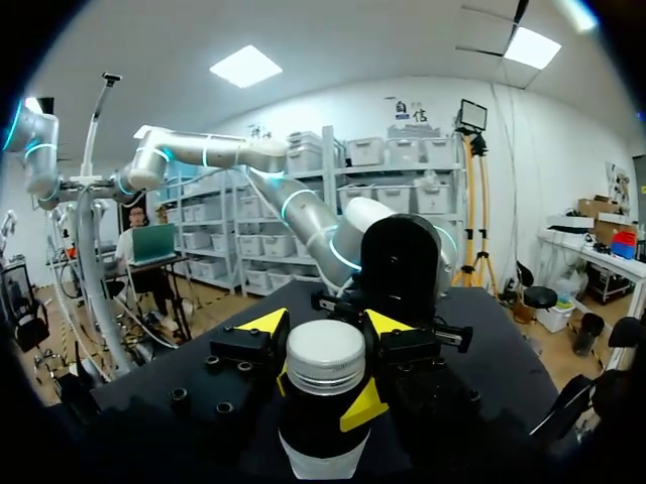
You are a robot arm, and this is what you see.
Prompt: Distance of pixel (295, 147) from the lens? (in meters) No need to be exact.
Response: 1.9

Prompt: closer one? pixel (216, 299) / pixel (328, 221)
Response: pixel (328, 221)

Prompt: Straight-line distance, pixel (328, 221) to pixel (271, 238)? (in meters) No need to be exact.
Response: 1.7

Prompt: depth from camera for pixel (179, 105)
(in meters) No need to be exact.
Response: 2.0

